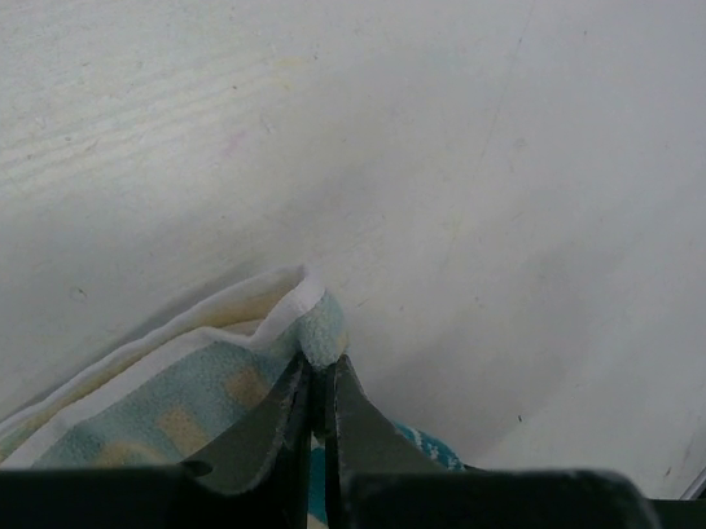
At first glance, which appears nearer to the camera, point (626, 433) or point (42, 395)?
point (42, 395)

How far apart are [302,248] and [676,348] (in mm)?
287

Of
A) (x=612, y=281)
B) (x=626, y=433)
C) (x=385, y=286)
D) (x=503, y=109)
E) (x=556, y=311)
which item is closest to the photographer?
(x=385, y=286)

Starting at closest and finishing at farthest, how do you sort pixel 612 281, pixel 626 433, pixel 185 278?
pixel 185 278 < pixel 612 281 < pixel 626 433

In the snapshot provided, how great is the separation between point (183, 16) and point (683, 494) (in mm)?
441

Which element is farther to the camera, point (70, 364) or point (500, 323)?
point (500, 323)

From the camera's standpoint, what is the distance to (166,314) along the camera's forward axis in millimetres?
180

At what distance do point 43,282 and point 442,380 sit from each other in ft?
0.569

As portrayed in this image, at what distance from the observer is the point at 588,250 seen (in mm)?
288

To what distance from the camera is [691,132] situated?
325 mm

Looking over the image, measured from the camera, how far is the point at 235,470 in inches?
2.74

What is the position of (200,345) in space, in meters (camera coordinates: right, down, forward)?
(-0.052, 0.028, 0.172)

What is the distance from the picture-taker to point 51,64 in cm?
15.7

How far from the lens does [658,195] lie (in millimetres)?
315

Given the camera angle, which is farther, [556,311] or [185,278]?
[556,311]

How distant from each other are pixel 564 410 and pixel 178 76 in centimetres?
26.4

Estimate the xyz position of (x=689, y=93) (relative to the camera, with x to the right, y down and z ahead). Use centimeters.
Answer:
(21.4, -10.9, 32.0)

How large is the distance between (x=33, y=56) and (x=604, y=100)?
0.271m

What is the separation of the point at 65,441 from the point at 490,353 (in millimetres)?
191

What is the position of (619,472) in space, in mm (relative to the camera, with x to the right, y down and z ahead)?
(175, 137, 325)

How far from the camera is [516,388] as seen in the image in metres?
0.270

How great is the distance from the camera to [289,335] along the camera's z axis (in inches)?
5.69

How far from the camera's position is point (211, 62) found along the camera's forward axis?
7.08 inches
